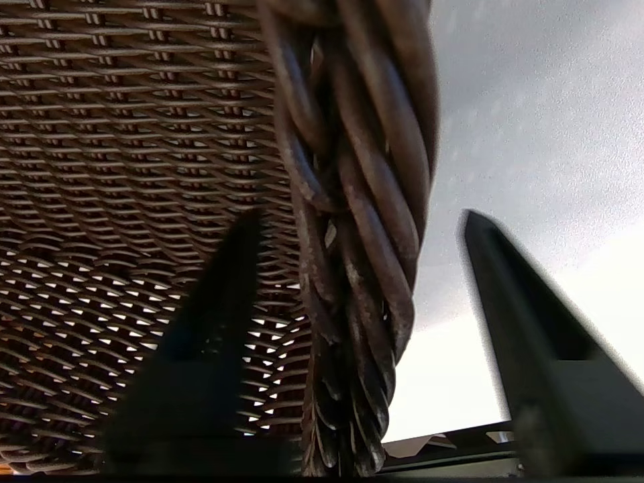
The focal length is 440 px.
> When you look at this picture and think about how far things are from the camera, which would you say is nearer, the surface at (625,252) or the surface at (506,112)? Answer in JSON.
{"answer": "surface at (506,112)"}
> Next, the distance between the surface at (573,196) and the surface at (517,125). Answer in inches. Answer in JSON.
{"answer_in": 2.0}
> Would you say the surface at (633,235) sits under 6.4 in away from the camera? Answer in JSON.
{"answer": false}
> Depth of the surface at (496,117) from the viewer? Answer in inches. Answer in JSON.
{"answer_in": 8.1}
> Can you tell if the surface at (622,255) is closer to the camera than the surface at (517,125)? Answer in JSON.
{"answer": false}
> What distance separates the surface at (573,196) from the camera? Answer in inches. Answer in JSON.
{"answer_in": 8.8}
